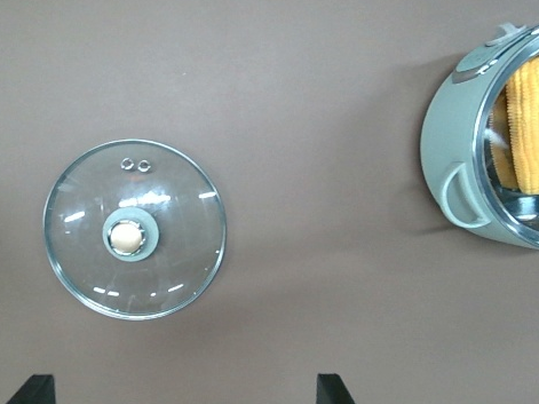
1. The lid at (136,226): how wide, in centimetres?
Somewhere near 23.7 cm.
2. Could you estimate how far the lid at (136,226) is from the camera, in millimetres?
545 mm, roughly.
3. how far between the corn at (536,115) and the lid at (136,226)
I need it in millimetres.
roughly 474 mm
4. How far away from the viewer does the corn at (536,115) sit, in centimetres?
Its depth is about 49.0 cm.
